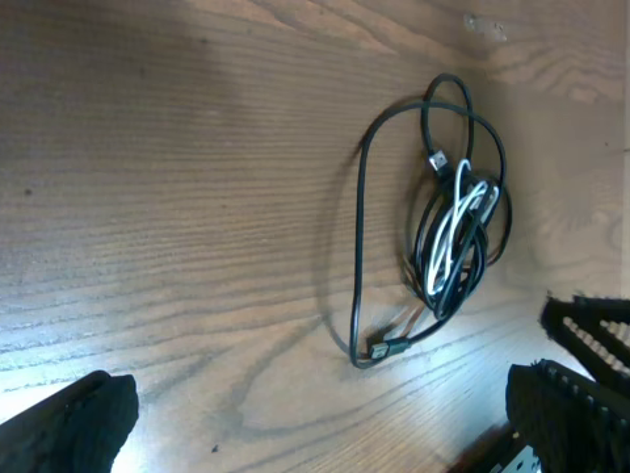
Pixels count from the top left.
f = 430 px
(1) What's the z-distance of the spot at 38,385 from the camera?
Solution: around 7.0 in
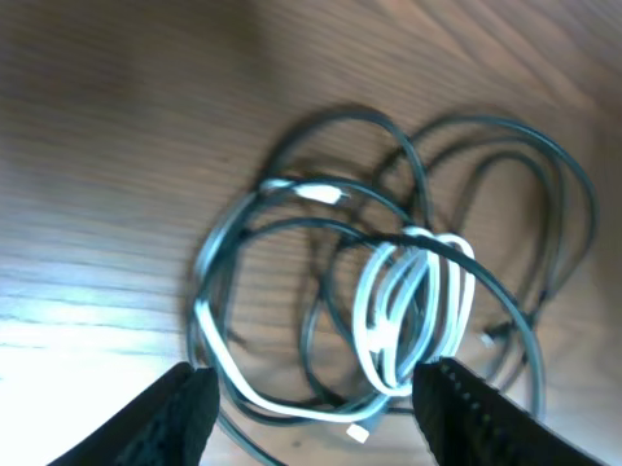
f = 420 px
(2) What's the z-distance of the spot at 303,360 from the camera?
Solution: around 8.9 in
